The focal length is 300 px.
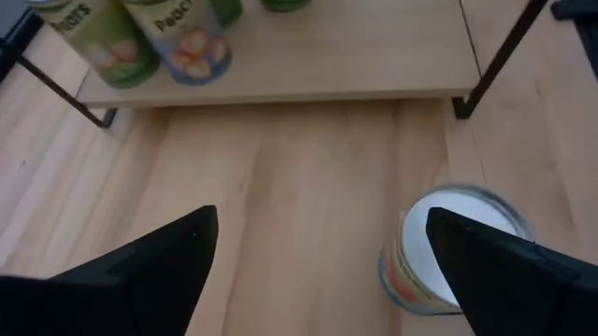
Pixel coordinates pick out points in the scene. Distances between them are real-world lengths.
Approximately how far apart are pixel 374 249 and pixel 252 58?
0.722 feet

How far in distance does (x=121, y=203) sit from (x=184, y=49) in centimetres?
16.0

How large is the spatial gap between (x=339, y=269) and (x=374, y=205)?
0.208 feet

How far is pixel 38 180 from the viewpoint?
1.036 ft

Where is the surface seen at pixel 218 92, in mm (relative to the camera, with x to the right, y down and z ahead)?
(-80, -76, 293)

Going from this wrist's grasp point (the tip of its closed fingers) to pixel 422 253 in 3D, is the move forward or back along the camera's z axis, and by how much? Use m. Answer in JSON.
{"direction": "forward", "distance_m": 0.047}

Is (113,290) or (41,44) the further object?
(41,44)

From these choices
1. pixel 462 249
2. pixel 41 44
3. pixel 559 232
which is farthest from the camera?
pixel 41 44

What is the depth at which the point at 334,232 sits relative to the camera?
10.32 inches

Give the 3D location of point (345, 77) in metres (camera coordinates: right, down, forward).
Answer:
(0.042, -0.089, 0.286)

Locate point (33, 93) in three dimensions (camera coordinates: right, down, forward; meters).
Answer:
(-0.337, -0.097, 0.376)

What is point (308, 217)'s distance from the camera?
0.886ft

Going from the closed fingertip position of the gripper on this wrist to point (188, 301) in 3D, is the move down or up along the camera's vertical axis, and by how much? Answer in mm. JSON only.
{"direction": "down", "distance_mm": 18}

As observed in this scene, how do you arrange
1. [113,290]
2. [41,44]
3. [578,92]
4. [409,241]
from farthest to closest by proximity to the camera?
[41,44]
[578,92]
[409,241]
[113,290]

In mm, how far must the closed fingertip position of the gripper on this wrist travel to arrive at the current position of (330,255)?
154

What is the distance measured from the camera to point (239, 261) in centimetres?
25.8

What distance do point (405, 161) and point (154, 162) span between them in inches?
9.90

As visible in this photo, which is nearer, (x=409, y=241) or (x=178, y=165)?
(x=409, y=241)

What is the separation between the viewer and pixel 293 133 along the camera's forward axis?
312mm

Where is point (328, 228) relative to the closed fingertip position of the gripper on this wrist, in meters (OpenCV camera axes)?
(0.014, 0.031, 0.155)

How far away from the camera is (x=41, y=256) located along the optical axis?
0.277 m

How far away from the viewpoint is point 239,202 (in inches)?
11.16

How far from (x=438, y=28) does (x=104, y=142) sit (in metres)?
0.373

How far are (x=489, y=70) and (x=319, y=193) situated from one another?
0.176 meters

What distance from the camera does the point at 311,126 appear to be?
12.35 inches

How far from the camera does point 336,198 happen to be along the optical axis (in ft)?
0.905

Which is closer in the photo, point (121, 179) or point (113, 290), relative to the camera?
point (113, 290)
